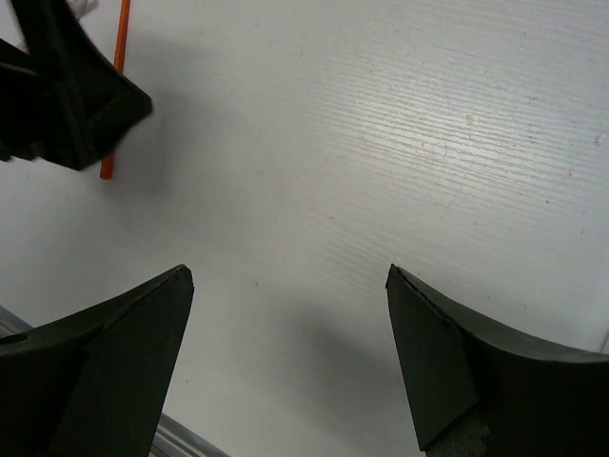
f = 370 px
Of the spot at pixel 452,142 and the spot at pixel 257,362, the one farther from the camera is the spot at pixel 257,362.
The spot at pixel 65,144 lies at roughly 20.0 centimetres from the camera.
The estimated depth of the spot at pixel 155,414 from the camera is 11.5 centimetres.
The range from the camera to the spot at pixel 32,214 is 34.3 centimetres.
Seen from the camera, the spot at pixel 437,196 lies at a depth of 22.2 centimetres.
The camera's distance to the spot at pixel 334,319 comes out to 24.7 centimetres.
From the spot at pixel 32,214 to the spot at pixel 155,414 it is 31.6 centimetres.
